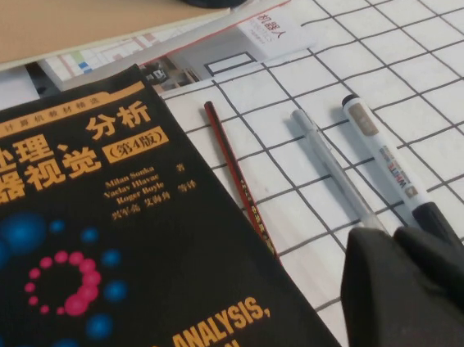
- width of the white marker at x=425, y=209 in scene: 15 millimetres
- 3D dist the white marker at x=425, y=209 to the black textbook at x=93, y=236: 209 millimetres
